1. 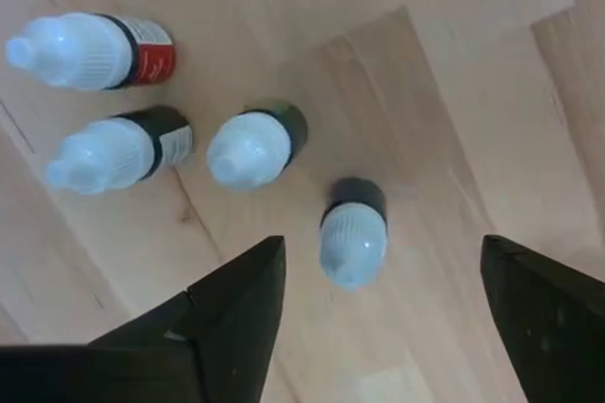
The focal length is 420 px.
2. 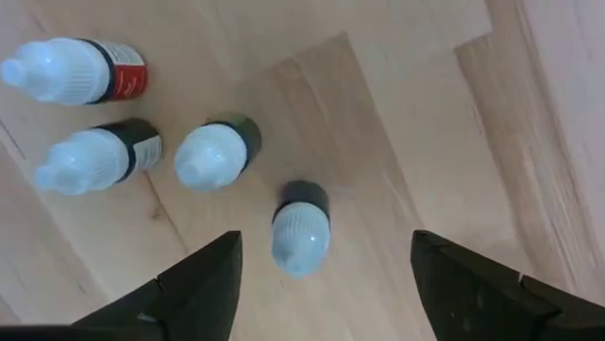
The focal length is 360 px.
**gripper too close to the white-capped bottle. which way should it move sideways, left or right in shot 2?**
right

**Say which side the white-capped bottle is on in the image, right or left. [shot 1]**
left

